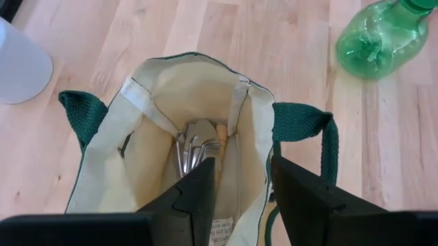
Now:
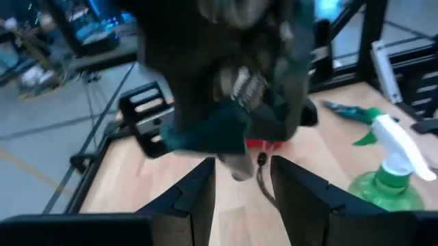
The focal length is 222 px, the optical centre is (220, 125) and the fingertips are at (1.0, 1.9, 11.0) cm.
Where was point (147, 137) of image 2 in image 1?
out of view
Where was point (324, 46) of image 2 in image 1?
out of view
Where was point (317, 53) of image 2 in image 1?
out of view
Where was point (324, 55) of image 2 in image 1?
out of view
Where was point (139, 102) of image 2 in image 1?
out of view
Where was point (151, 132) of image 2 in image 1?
out of view
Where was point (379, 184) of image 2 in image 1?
[400, 6]
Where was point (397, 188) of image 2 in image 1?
[419, 13]
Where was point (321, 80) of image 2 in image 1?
out of view
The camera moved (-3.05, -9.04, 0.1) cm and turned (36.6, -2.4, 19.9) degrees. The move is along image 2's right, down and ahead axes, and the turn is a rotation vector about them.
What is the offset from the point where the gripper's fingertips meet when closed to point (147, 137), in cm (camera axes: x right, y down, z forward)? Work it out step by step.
In image 1: out of view, so can't triangulate
Depth ≈ 18.0 cm
Right of the camera = (x - centre x) · depth / focal length = (147 - 220) · 18.0 / 222 = -5.9 cm
Down from the camera = (y - centre y) · depth / focal length = (137 - 125) · 18.0 / 222 = 1.0 cm
Offset = (right, down, depth) - fingertips = (-5.9, 1.0, 18.0) - (1.0, 1.9, 11.0) = (-6.9, -0.9, 7.0) cm
Between the fingers? no
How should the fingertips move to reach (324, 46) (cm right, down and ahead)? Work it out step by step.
In image 1: out of view, so can't triangulate
Depth ≈ 19.0 cm
Right of the camera = (x - centre x) · depth / focal length = (324 - 220) · 19.0 / 222 = 8.9 cm
Down from the camera = (y - centre y) · depth / focal length = (46 - 125) · 19.0 / 222 = -6.8 cm
Offset = (right, down, depth) - fingertips = (8.9, -6.8, 19.0) - (1.0, 1.9, 11.0) = (7.9, -8.7, 8.0) cm
Between the fingers? no
